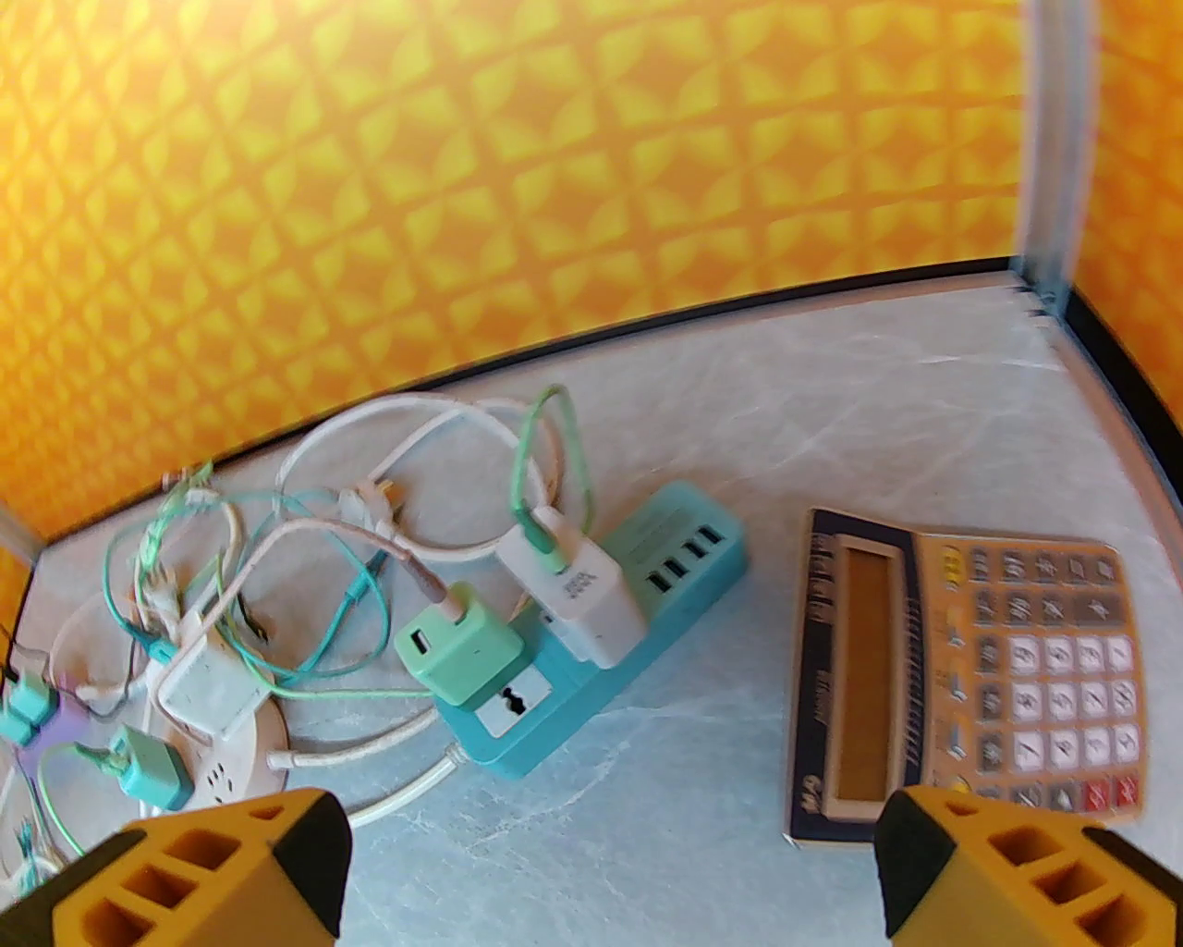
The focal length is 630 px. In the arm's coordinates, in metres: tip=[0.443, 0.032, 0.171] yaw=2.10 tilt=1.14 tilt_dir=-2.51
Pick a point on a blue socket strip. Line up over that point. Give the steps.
Blue socket strip: at (665, 573)
Where the gripper would land: (702, 870)
Gap right in the image ≈ -0.004 m
Gap up in the image ≈ 0.126 m
Image right, in the arm's axes = (cos(yaw), sin(yaw)) = (cos(2.10), sin(2.10)) = (-0.505, 0.863)
Image up, in the arm's axes = (-sin(yaw), cos(yaw)) = (-0.863, -0.505)
Move = gap right × image right + gap up × image up = -0.004 × (-0.505, 0.863) + 0.126 × (-0.863, -0.505) = (-0.107, -0.067) m
Goal = tip + move = (0.443, 0.032) + (-0.107, -0.067) = (0.336, -0.035) m
Distance to move = √((-0.107)² + (-0.067)²) = 0.126 m
Lined up to begin with (within 0.02 m)? 0.126 ≥ 0.02, so no
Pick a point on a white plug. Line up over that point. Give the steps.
White plug: at (573, 592)
Where the gripper would land: (702, 870)
Gap right in the image ≈ -0.031 m
Gap up in the image ≈ 0.095 m
Image right, in the arm's axes = (cos(yaw), sin(yaw)) = (cos(2.10), sin(2.10)) = (-0.505, 0.863)
Image up, in the arm's axes = (-sin(yaw), cos(yaw)) = (-0.863, -0.505)
Move = gap right × image right + gap up × image up = -0.031 × (-0.505, 0.863) + 0.095 × (-0.863, -0.505) = (-0.066, -0.075) m
Goal = tip + move = (0.443, 0.032) + (-0.066, -0.075) = (0.377, -0.043) m
Distance to move = √((-0.066)² + (-0.075)²) = 0.100 m
Lined up to begin with (within 0.02 m)? 0.100 ≥ 0.02, so no
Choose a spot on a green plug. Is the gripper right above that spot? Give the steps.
Green plug: at (462, 647)
Where the gripper would land: (702, 870)
Gap right in the image ≈ -0.078 m
Gap up in the image ≈ 0.081 m
Image right, in the arm's axes = (cos(yaw), sin(yaw)) = (cos(2.10), sin(2.10)) = (-0.505, 0.863)
Image up, in the arm's axes = (-sin(yaw), cos(yaw)) = (-0.863, -0.505)
Move = gap right × image right + gap up × image up = -0.078 × (-0.505, 0.863) + 0.081 × (-0.863, -0.505) = (-0.031, -0.108) m
Goal = tip + move = (0.443, 0.032) + (-0.031, -0.108) = (0.412, -0.076) m
Distance to move = √((-0.031)² + (-0.108)²) = 0.112 m
Lined up (within 0.02 m)? 0.112 ≥ 0.02, so no
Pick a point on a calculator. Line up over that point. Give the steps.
Calculator: at (970, 666)
Where the gripper would land: (702, 870)
Gap right in the image ≈ 0.121 m
Gap up in the image ≈ 0.062 m
Image right, in the arm's axes = (cos(yaw), sin(yaw)) = (cos(2.10), sin(2.10)) = (-0.505, 0.863)
Image up, in the arm's axes = (-sin(yaw), cos(yaw)) = (-0.863, -0.505)
Move = gap right × image right + gap up × image up = 0.121 × (-0.505, 0.863) + 0.062 × (-0.863, -0.505) = (-0.115, 0.073) m
Goal = tip + move = (0.443, 0.032) + (-0.115, 0.073) = (0.328, 0.105) m
Distance to move = √((-0.115)² + 0.073²) = 0.136 m
Lined up to begin with (within 0.02 m)? 0.136 ≥ 0.02, so no
